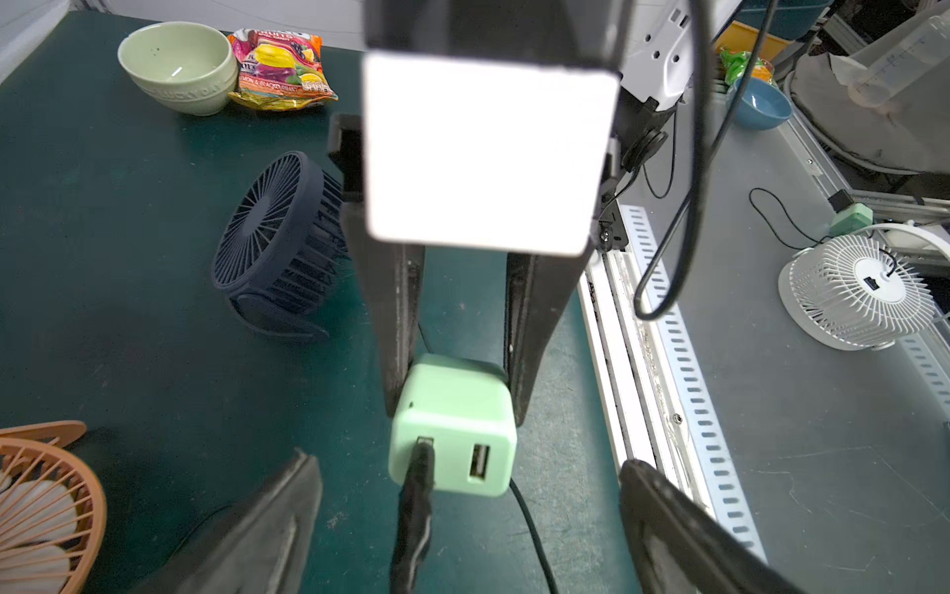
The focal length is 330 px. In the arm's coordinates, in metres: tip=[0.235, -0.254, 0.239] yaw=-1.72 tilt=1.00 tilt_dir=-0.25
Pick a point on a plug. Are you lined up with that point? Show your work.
Plug: pixel (452, 426)
Going straight down, the gripper lands at: (463, 478)
Error right in the image ≈ -0.005 m
Error up in the image ≈ 0.013 m
Image right, in the arm's axes = (cos(yaw), sin(yaw)) = (cos(-1.72), sin(-1.72)) = (-0.149, -0.989)
Image up, in the arm's axes = (-sin(yaw), cos(yaw)) = (0.989, -0.149)
Move = error right × image right + error up × image up = -0.005 × (-0.149, -0.989) + 0.013 × (0.989, -0.149) = (0.014, 0.003) m
Target = tip + move = (0.235, -0.254) + (0.014, 0.003) = (0.249, -0.251) m
Distance to move = √(0.014² + 0.003²) = 0.014 m
Lined up (within 0.02 m)? 0.014 < 0.02, so yes
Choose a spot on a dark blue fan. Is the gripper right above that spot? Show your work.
Dark blue fan: pixel (277, 241)
Going straight down, the gripper lands at: (463, 478)
Error right in the image ≈ -0.131 m
Error up in the image ≈ 0.150 m
Image right, in the arm's axes = (cos(yaw), sin(yaw)) = (cos(-1.72), sin(-1.72)) = (-0.149, -0.989)
Image up, in the arm's axes = (-sin(yaw), cos(yaw)) = (0.989, -0.149)
Move = error right × image right + error up × image up = -0.131 × (-0.149, -0.989) + 0.150 × (0.989, -0.149) = (0.168, 0.107) m
Target = tip + move = (0.235, -0.254) + (0.168, 0.107) = (0.403, -0.147) m
Distance to move = √(0.168² + 0.107²) = 0.199 m
Lined up (within 0.02 m)? 0.199 ≥ 0.02, so no
